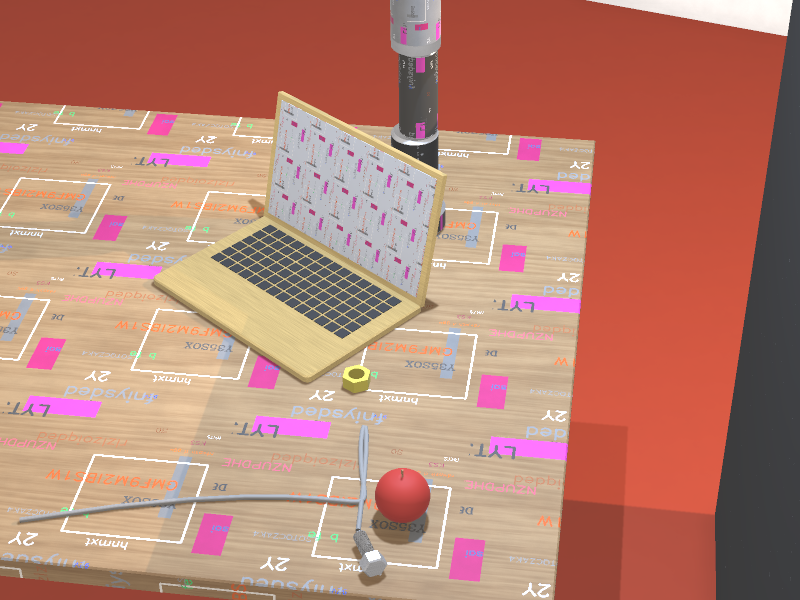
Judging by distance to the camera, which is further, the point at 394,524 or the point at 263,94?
the point at 263,94

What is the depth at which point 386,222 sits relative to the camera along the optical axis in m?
2.152

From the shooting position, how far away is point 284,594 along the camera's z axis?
5.808 ft

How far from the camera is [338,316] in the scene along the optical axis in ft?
6.993

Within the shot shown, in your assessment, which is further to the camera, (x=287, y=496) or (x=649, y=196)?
(x=649, y=196)

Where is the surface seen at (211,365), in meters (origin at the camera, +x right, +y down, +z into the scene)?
(-0.242, 0.084, 2.071)

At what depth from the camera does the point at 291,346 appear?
2082mm

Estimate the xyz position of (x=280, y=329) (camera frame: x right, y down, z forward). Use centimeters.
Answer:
(-15.6, 3.9, 211.0)

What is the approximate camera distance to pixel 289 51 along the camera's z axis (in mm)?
4384

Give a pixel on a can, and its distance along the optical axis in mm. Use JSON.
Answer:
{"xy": [418, 96], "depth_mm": 2162}

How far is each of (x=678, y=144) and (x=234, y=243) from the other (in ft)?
6.463

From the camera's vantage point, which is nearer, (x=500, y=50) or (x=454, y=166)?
(x=454, y=166)

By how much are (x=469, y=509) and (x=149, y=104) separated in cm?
252.9

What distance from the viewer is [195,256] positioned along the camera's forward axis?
2.244 meters

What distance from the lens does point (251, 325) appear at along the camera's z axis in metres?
2.118

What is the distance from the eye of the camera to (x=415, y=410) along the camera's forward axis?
199.7 cm

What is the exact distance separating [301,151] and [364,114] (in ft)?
6.230

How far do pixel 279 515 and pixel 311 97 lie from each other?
2458 mm
